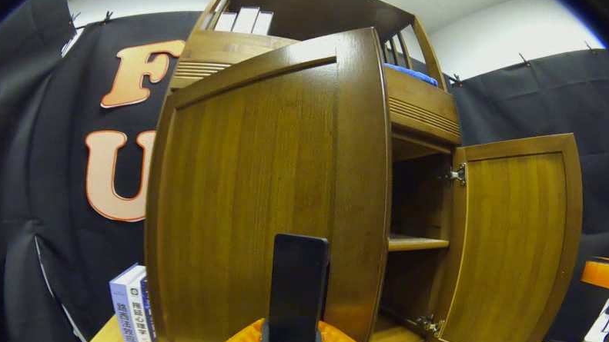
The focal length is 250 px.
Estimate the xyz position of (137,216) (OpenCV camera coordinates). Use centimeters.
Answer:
(-50.8, 14.1, 61.4)

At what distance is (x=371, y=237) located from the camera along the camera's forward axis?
135mm

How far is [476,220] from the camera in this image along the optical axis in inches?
15.16

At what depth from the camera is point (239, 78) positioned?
0.23 m

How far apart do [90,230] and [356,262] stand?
0.86 meters

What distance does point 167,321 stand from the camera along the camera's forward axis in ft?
0.77

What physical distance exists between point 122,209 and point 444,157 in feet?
2.93

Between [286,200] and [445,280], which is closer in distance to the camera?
[286,200]

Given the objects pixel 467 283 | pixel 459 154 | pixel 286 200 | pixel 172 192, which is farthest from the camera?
pixel 459 154

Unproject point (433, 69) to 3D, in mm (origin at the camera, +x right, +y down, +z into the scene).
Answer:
(340, -317, 541)

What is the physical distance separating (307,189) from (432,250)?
467 mm

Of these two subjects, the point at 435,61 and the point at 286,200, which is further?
the point at 435,61

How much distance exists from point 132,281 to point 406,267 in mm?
644

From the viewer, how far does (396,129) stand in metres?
0.42

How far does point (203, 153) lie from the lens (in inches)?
9.42

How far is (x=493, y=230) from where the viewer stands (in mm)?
343

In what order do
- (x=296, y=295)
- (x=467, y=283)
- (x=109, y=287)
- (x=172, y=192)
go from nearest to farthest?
(x=296, y=295) → (x=172, y=192) → (x=467, y=283) → (x=109, y=287)

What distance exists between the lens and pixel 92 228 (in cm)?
56.1

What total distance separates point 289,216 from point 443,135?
42.0 centimetres

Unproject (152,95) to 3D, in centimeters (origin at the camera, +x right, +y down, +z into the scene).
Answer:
(-48.1, -29.8, 65.6)

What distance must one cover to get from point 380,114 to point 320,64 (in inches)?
2.88

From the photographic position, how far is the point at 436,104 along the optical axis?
1.510 ft
